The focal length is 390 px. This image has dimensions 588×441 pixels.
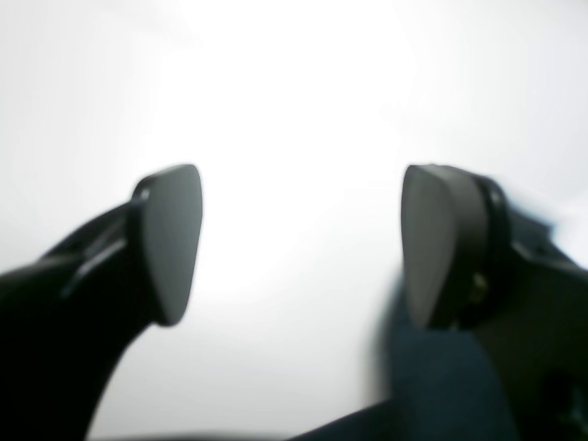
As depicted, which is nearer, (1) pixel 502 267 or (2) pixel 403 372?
(1) pixel 502 267

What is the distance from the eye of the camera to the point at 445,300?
0.263 ft

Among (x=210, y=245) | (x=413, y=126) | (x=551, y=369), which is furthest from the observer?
(x=413, y=126)

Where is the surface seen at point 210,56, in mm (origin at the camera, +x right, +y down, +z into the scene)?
(-81, -161, 379)

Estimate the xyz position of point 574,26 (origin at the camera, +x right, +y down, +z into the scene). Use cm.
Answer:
(38.3, -26.4, 50.7)

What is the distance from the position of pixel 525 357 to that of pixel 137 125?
1.074 ft

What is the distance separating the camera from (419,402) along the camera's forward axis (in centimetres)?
24.6

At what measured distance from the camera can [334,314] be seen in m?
0.275

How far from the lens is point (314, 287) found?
282 mm

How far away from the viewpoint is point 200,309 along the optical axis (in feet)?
0.863

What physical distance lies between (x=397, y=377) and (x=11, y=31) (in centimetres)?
44.6

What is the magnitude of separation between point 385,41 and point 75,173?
0.341 m

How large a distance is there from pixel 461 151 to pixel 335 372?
238 mm

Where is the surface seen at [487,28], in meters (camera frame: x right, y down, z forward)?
(0.241, -0.240, 0.470)

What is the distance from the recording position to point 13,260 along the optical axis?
26.1 centimetres

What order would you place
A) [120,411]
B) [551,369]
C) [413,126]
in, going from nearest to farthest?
[551,369]
[120,411]
[413,126]

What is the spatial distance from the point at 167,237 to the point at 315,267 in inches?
8.13

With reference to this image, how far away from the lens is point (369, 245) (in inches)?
11.98

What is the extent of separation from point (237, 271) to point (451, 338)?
0.513ft

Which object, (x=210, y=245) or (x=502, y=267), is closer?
(x=502, y=267)

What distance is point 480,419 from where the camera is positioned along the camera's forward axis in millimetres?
240

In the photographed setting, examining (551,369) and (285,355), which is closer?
(551,369)

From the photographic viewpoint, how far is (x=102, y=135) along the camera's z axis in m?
0.318
